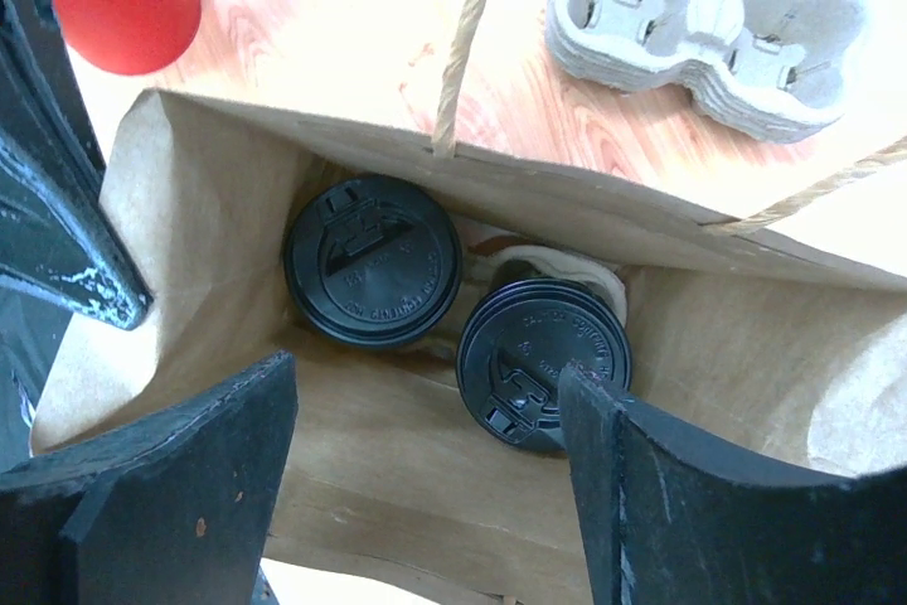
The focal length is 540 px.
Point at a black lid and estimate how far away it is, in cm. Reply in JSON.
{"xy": [544, 327], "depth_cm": 24.6}
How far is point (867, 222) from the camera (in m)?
0.421
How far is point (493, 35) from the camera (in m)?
0.423
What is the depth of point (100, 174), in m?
0.139
